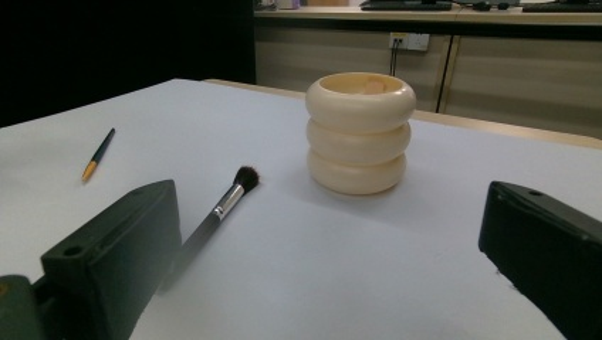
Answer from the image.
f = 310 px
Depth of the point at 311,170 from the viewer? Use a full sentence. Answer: The point at 311,170 has a depth from the camera of 31.9 cm.
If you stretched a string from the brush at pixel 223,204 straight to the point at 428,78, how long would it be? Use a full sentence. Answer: Measured in 3D, the distance from the brush at pixel 223,204 to the point at 428,78 is 144.3 cm.
